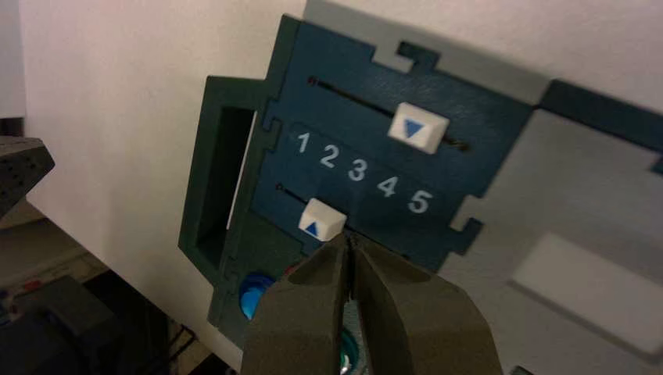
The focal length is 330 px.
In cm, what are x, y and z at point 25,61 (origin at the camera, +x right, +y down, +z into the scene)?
(-38.3, -16.3, 42.1)

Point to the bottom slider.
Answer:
[321,219]

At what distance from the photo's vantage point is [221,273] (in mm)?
206

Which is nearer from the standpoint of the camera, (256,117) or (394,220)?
(394,220)

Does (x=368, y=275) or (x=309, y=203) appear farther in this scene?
(x=309, y=203)

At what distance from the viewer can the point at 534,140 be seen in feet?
0.375

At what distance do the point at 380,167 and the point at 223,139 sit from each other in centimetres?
9.3

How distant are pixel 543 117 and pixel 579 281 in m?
0.061

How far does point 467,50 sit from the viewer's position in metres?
0.117

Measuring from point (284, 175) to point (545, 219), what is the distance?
112mm

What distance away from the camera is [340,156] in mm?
150

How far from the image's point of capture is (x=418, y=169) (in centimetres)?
13.5

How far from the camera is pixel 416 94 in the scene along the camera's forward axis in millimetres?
128

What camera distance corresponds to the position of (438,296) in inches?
3.12

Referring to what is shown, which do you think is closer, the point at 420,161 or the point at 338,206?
the point at 420,161

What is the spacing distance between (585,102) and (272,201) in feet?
0.443

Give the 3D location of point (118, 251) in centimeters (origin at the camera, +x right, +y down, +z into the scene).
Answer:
(-27.0, 8.1, 42.8)

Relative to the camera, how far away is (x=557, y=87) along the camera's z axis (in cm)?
10.8
